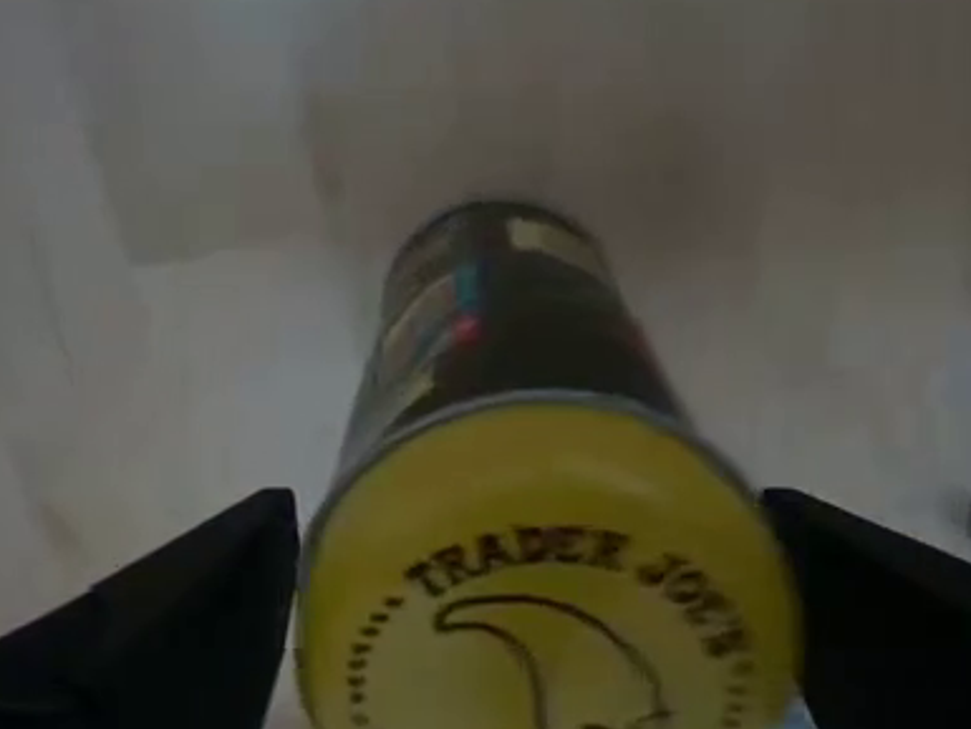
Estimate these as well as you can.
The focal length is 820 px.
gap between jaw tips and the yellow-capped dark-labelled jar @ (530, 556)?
About 3.7 centimetres.
